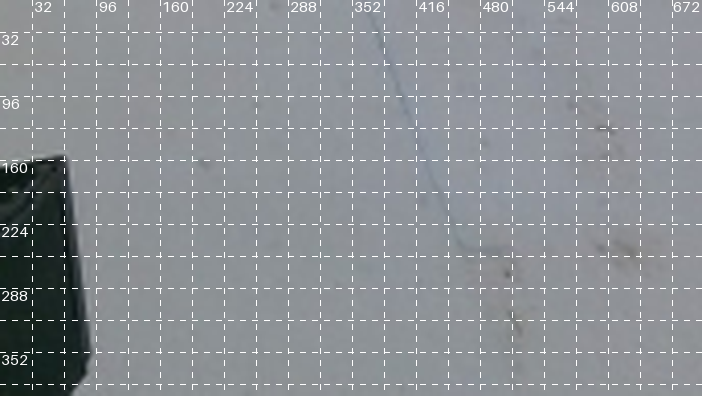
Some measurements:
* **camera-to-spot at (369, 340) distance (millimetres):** 201
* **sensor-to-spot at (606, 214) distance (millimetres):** 240
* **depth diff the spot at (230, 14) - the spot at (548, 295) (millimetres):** 86
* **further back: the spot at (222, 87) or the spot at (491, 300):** spot at (222, 87)
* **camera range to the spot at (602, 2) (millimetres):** 334
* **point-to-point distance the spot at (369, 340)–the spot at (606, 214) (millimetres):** 81
